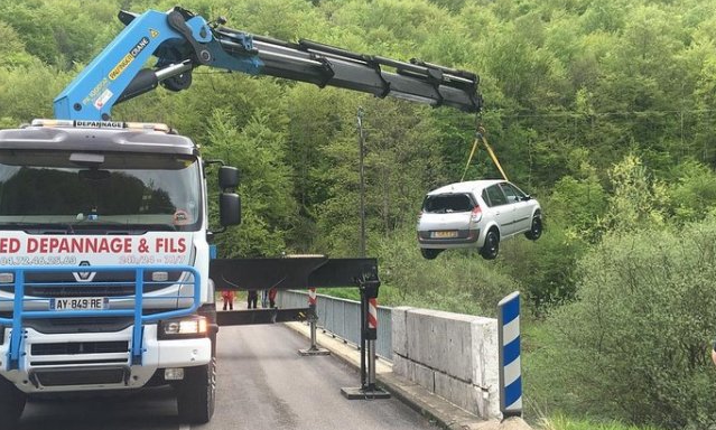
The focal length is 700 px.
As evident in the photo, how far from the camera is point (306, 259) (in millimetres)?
10960

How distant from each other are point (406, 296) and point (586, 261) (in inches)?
554

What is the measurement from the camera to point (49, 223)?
753 cm

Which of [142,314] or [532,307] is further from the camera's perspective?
[532,307]

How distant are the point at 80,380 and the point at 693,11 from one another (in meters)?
83.4

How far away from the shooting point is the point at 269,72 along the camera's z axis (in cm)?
1066

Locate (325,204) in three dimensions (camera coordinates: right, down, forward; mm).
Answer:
(-2403, -788, 51682)

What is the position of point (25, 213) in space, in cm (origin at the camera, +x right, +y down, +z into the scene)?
(-361, -2, 754)

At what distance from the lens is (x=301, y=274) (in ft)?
36.2

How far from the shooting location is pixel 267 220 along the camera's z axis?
188 feet

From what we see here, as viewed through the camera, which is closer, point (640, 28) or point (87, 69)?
point (87, 69)

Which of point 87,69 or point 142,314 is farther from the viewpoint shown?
point 87,69

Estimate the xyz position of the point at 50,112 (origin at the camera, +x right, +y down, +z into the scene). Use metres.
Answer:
(-23.90, -7.98, 54.11)

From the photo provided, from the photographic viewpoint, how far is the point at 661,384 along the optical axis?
12.6 m

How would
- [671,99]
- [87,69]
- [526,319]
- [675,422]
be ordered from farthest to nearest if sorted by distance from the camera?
[671,99] > [526,319] > [675,422] > [87,69]

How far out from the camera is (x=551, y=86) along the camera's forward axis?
52.1 metres

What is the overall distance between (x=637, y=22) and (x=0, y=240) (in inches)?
2555

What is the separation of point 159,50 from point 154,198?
3.14 metres

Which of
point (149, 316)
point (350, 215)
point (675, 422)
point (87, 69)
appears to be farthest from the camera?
point (350, 215)

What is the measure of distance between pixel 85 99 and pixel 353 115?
39.0 m

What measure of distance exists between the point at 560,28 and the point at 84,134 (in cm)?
6988

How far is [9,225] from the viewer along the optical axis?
742 centimetres

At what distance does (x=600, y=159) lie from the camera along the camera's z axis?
2135 inches
